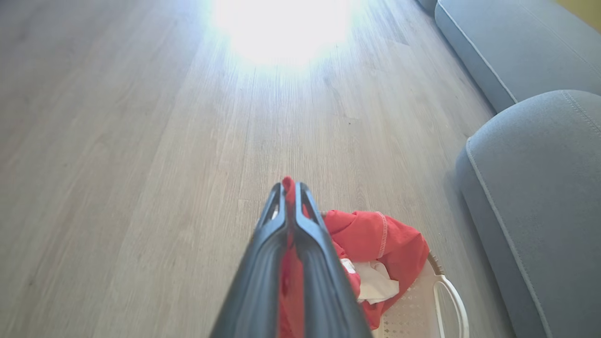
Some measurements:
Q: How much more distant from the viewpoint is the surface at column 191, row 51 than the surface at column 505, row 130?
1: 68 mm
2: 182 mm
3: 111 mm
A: 2
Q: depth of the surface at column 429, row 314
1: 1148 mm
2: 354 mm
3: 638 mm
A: 2
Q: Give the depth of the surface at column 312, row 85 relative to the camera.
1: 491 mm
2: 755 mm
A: 2
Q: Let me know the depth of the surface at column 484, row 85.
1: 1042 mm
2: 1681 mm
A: 1
